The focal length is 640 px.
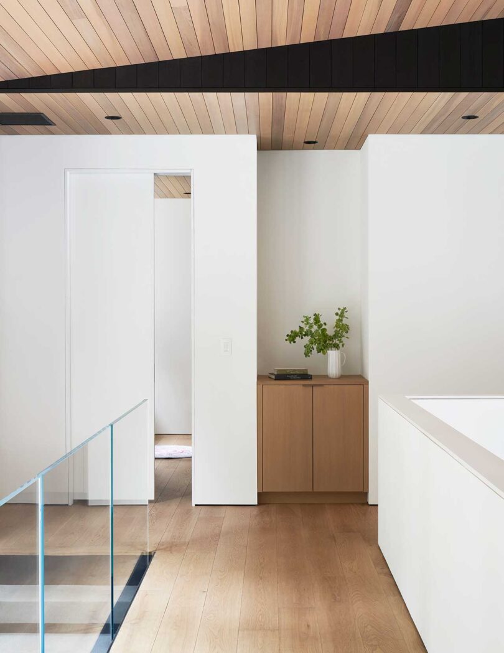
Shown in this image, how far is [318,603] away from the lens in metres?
2.97

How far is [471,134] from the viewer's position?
4430 millimetres

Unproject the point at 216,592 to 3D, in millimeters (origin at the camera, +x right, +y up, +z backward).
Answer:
(-175, -1297, -3104)

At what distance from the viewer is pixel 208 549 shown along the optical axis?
3.66 meters

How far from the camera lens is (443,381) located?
14.6 ft

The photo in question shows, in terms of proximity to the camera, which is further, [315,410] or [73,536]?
[315,410]

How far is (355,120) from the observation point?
4094mm

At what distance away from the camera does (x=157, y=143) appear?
441 cm

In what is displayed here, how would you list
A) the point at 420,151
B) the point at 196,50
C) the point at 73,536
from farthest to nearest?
1. the point at 420,151
2. the point at 196,50
3. the point at 73,536

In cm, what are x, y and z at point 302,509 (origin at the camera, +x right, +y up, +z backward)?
(35, -127, -442)

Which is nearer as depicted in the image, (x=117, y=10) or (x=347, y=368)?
(x=117, y=10)

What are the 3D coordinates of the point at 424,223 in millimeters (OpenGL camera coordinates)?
(1208, 725, -4465)

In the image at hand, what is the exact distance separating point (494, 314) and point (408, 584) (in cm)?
232

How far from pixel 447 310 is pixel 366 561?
1876mm

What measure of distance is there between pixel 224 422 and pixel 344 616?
185 cm

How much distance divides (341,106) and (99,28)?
4.92 feet

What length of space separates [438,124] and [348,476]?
247cm

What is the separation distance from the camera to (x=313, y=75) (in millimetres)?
3539

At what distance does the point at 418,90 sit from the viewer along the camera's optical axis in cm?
356

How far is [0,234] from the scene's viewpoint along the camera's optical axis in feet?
14.6

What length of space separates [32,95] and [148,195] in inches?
42.4

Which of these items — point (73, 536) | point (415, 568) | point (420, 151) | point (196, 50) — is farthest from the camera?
point (420, 151)

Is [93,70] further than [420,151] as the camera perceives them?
No
